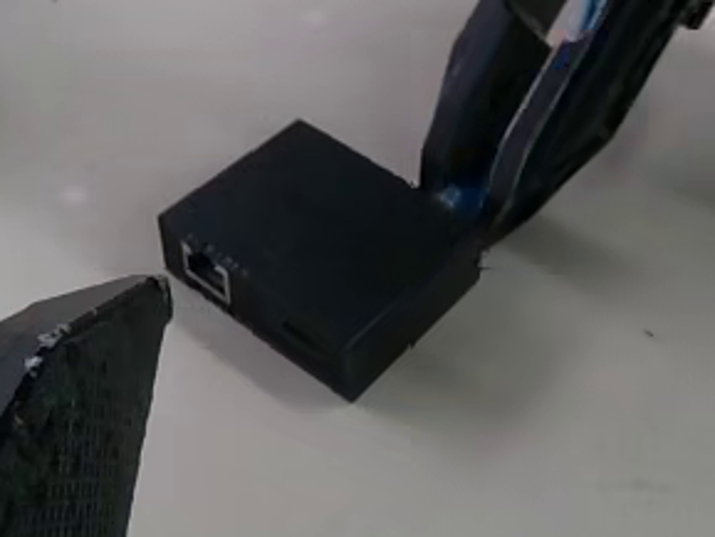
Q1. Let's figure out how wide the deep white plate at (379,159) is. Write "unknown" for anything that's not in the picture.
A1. unknown

